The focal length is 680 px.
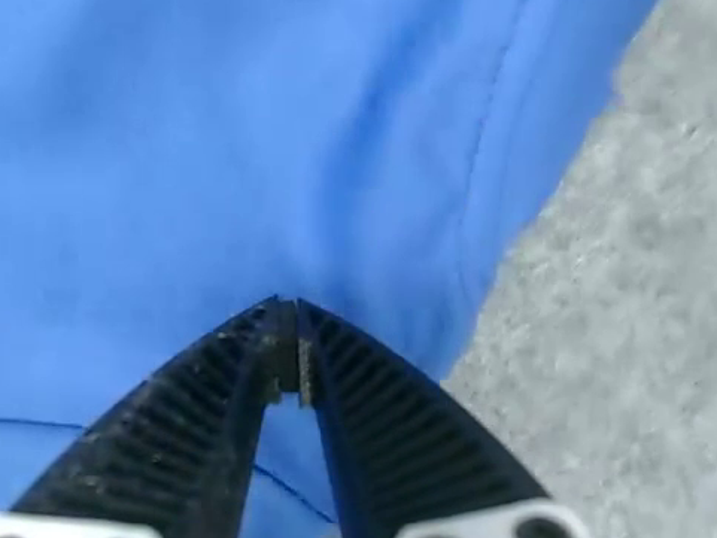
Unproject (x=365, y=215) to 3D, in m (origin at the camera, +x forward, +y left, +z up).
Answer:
(0.133, -0.001, 0.011)

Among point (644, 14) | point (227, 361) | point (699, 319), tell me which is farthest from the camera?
point (699, 319)

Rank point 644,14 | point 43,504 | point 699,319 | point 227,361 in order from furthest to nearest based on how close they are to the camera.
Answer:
point 699,319 > point 644,14 > point 227,361 > point 43,504

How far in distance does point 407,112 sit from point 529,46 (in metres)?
0.026

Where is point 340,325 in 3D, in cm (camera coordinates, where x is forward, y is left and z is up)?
(12.4, 0.3, -1.0)

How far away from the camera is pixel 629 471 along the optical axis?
0.583ft

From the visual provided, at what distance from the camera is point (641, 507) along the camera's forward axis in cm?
18.3

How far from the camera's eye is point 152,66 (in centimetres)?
11.8

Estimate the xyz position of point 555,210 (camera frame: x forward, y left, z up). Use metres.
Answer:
(0.149, -0.043, 0.013)

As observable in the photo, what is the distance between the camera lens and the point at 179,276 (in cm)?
13.1

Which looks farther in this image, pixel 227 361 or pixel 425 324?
pixel 425 324

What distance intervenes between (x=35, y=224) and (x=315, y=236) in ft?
0.170

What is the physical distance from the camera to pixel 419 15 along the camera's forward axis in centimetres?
12.4

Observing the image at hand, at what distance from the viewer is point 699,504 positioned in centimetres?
18.7

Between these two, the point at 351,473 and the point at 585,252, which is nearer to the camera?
the point at 351,473

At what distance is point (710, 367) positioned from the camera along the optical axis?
0.173m

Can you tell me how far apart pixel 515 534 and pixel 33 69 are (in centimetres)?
10.5

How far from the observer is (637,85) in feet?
0.468

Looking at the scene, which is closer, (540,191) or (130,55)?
(130,55)

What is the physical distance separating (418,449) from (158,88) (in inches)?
3.01

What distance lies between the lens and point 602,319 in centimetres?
16.1

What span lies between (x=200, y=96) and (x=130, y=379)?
2.25 inches

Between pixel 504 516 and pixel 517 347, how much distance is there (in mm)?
80
